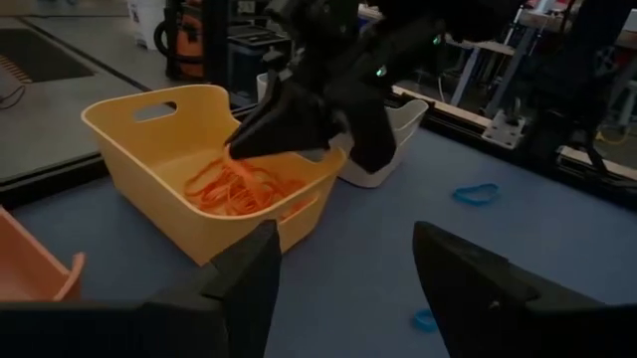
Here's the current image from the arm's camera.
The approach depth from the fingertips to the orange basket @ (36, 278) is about 7.6 cm.
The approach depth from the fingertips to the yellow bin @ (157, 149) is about 23.7 cm.
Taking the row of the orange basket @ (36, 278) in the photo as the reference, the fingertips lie above it.
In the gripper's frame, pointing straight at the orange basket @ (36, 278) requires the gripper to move down.
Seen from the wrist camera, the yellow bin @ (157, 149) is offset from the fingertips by 18.6 cm left.
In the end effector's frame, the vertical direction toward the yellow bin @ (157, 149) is down.
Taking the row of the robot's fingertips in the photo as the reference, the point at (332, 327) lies below it.
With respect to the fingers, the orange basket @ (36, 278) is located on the left.
